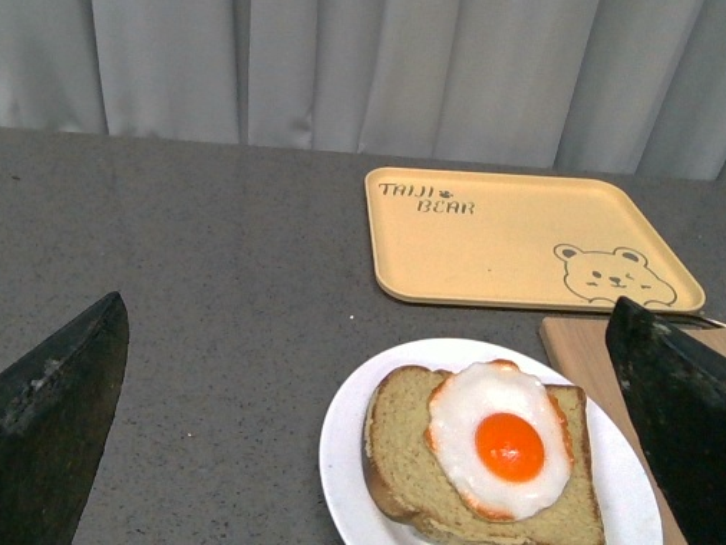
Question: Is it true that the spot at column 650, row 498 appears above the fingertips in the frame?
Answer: no

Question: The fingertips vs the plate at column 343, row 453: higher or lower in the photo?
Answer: higher

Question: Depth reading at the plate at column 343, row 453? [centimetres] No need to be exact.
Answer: 36 cm

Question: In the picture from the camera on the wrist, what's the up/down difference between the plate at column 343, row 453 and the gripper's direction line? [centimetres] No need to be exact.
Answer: 24 cm down

